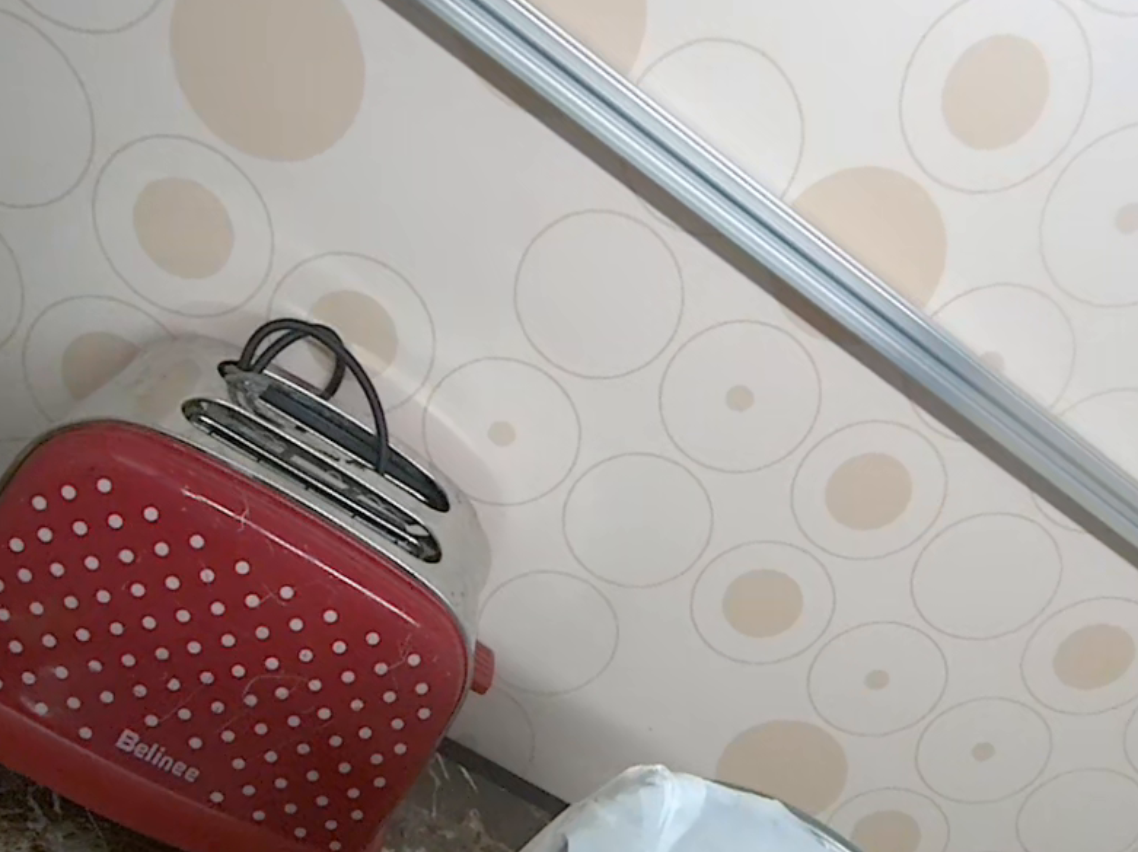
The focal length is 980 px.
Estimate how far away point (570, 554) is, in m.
0.690
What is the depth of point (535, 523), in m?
0.679
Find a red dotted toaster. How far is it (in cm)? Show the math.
Pixel: (197, 621)
Edges: (15, 461), (451, 717)
Size in the image = √((451 - 15)² + (717 - 461)²) = 506 px
Real size ≈ 24.1 cm
Distance = focal length × real size / size in the image = 980 × 24.1 / 506 = 46.7 cm
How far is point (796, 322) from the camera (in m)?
0.613
